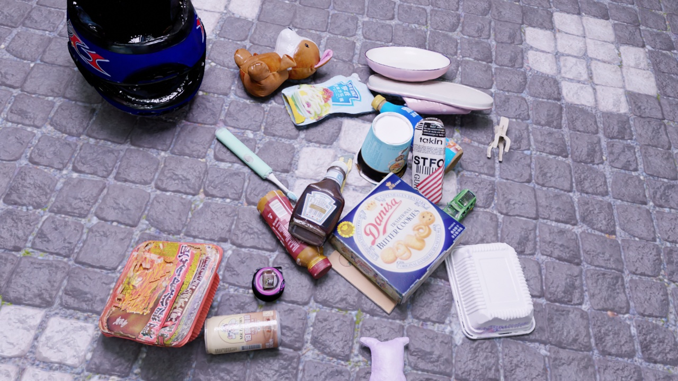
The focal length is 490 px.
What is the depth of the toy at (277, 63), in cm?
104.5
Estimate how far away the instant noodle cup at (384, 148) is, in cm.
95.0
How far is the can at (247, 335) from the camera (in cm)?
77.5
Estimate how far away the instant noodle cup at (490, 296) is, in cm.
86.4
